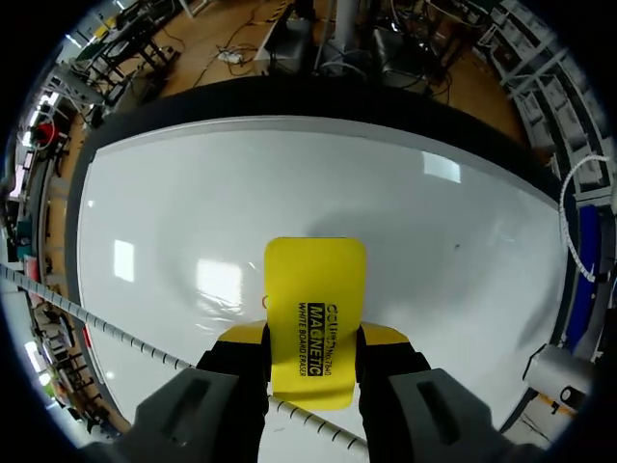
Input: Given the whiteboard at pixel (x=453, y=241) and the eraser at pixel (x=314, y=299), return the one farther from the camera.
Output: the whiteboard
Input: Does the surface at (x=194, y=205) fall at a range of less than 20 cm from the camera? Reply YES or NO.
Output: YES
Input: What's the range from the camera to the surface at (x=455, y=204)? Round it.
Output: ~15 cm
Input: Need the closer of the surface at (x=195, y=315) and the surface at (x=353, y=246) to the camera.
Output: the surface at (x=353, y=246)
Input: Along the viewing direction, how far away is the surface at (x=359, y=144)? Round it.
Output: ~15 cm
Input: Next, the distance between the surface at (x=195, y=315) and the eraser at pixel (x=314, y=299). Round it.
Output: ~13 cm
